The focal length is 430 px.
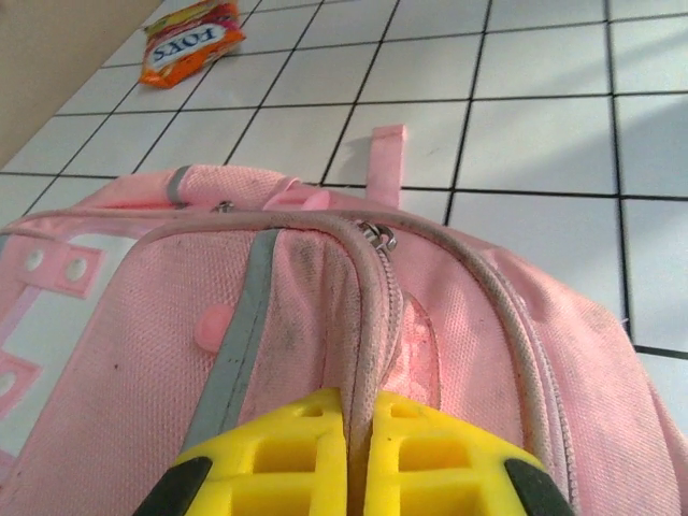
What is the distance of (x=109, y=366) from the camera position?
145mm

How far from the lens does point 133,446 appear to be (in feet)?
0.410

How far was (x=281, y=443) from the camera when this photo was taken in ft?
0.234

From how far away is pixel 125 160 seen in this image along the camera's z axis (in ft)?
1.382

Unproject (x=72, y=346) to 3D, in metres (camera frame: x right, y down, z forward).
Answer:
(-0.120, 0.038, 0.187)

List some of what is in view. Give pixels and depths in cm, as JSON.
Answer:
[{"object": "white tiled table", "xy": [538, 65], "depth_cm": 34.8}]

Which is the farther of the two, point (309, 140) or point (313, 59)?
point (313, 59)

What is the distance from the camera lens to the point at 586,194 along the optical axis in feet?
0.865

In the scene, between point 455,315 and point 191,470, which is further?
point 455,315

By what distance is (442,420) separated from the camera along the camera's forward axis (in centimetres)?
7.6

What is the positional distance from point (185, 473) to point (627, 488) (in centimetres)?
10.2

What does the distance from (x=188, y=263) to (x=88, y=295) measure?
85 mm

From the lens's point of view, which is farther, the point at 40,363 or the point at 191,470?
the point at 40,363

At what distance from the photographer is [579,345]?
0.120 m

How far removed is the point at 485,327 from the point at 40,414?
0.525 ft

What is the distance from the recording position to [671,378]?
194mm

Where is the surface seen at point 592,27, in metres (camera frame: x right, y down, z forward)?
(0.213, -0.198, 0.357)

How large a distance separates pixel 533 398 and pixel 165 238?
0.136 m
